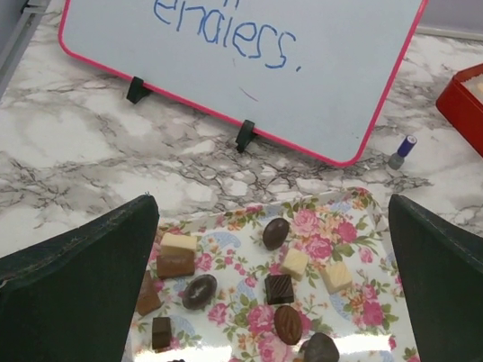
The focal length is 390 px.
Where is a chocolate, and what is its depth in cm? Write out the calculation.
Pixel: (201, 288)
Opposite edges: (185, 306), (214, 277)
Size in the image = √((214 - 185)² + (306 - 277)²) = 41 px
Real size ≈ 3.6 cm
Distance from the camera = focal length × real size / size in the image = 390 × 3.6 / 41 = 34.2 cm
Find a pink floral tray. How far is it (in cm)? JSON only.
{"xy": [224, 334], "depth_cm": 36.2}
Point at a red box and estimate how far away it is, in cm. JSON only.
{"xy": [473, 120], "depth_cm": 55.6}
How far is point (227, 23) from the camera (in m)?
0.466
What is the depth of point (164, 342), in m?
0.338
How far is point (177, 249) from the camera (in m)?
0.384
